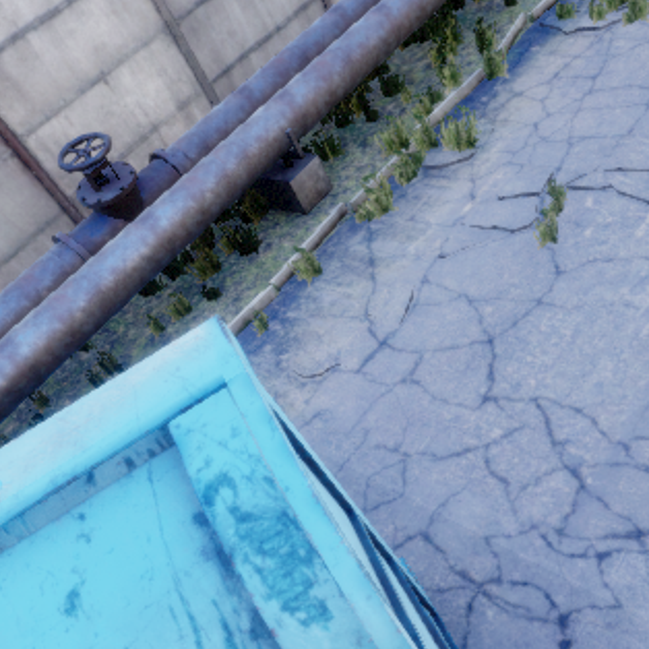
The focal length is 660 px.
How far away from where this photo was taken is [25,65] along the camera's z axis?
30.7 ft

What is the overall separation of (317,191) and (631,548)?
6246 millimetres

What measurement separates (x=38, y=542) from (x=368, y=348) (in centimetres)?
444

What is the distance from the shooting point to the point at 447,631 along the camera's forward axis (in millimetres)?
4152

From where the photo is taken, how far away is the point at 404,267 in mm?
7357

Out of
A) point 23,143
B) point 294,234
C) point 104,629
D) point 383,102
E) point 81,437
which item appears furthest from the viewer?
point 383,102

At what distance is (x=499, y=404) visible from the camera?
17.9ft

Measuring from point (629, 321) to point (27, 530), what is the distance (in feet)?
15.9

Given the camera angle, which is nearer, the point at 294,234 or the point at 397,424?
the point at 397,424

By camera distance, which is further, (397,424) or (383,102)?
(383,102)

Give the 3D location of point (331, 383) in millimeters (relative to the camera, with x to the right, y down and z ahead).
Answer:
(97, 611, 6522)

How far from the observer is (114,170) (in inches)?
327

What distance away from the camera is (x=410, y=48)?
11.4 m

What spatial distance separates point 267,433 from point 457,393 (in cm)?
368

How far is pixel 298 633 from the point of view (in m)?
2.08

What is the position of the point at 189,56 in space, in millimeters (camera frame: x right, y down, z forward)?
(-1950, -3915, 10765)

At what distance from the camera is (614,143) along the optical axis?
7.35 m

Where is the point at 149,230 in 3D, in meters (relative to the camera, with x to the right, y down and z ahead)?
(-1.87, -0.97, 7.68)

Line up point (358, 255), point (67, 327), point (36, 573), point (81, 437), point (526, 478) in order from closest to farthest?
point (36, 573) < point (81, 437) < point (526, 478) < point (67, 327) < point (358, 255)

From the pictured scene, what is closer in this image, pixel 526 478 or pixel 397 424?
pixel 526 478

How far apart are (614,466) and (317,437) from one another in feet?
8.71

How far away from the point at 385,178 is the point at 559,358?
3.57 meters

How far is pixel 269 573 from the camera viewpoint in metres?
2.14
